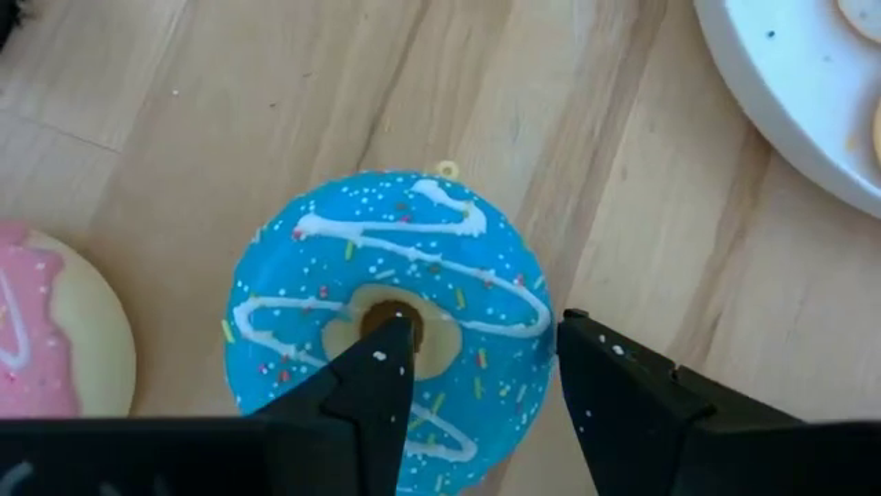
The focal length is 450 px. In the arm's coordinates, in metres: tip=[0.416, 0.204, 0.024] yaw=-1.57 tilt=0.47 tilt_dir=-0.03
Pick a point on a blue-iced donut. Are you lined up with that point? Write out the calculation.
Blue-iced donut: at (393, 276)
Spot straight below the gripper: (485, 325)
Gap right in the picture: about -0.021 m
Gap up in the picture: about 0.011 m
Picture right, in the arm's axes = (cos(yaw), sin(yaw)) = (cos(-1.57), sin(-1.57)) = (0.001, -1.000)
Picture up, in the arm's axes = (-sin(yaw), cos(yaw)) = (1.000, 0.001)
Move = gap right * picture right + gap up * picture up = -0.021 * (0.001, -1.000) + 0.011 * (1.000, 0.001) = (0.011, 0.021) m
Target = tip + move = (0.416, 0.204) + (0.011, 0.021) = (0.427, 0.225) m
Length of the move = sqrt(0.011^2 + 0.021^2) = 0.024 m
Lined up (within 0.02 m)? 0.024 >= 0.02, so no
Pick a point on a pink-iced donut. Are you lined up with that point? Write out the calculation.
Pink-iced donut: at (43, 331)
Spot straight below the gripper: (485, 325)
Gap right in the picture: about -0.099 m
Gap up in the picture: about -0.001 m
Picture right, in the arm's axes = (cos(yaw), sin(yaw)) = (cos(-1.57), sin(-1.57)) = (0.001, -1.000)
Picture up, in the arm's axes = (-sin(yaw), cos(yaw)) = (1.000, 0.001)
Move = gap right * picture right + gap up * picture up = -0.099 * (0.001, -1.000) + (-0.001) * (1.000, 0.001) = (-0.001, 0.099) m
Target = tip + move = (0.416, 0.204) + (-0.001, 0.099) = (0.415, 0.303) m
Length of the move = sqrt((-0.001)^2 + 0.099^2) = 0.099 m
Lined up (within 0.02 m)? 0.099 >= 0.02, so no
